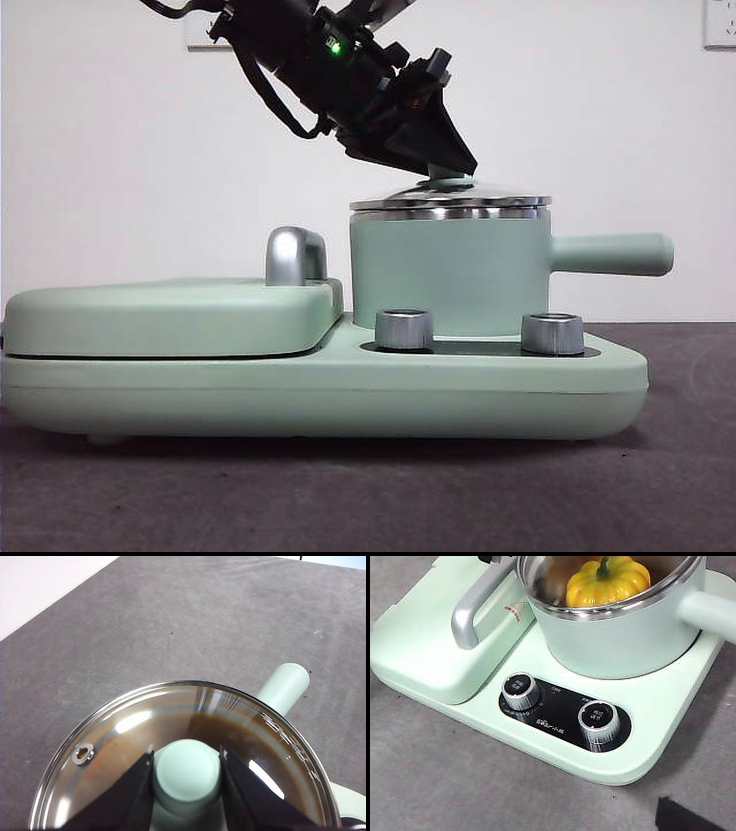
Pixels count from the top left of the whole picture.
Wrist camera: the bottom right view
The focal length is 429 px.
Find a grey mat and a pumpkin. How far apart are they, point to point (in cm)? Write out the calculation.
Grey mat: pixel (425, 798), depth ≈ 45.5 cm
Pumpkin: pixel (607, 581), depth ≈ 40.2 cm
Gap across the image ≈ 27.9 cm
Depth gap = 45.5 − 40.2 = 5.3 cm
Distance = √(gap across the image² + depth gap²) = √(27.9² + 5.3²) = 28.4 cm
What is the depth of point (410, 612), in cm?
51.2
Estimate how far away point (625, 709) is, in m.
0.380
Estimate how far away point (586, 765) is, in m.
0.360
